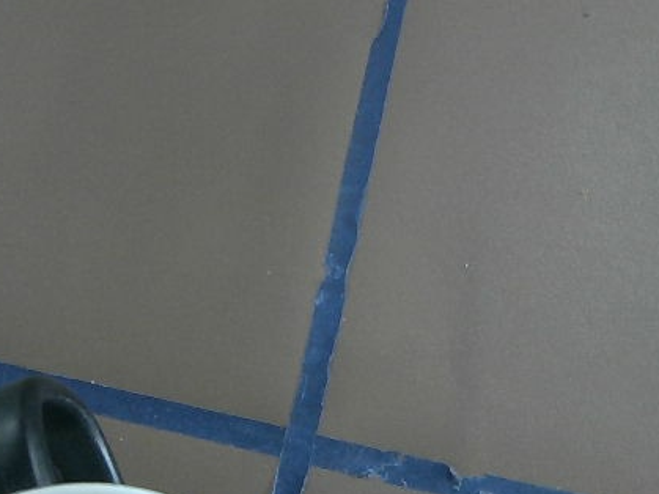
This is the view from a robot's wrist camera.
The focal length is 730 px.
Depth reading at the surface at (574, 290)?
About 25.1 centimeters.

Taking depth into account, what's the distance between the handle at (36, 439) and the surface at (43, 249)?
roughly 11.3 centimeters

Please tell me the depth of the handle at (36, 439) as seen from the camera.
16.1 centimeters.

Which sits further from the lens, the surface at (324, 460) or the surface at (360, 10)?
The surface at (360, 10), I'd say.

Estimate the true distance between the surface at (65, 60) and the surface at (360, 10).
That's roughly 12.0 centimeters.

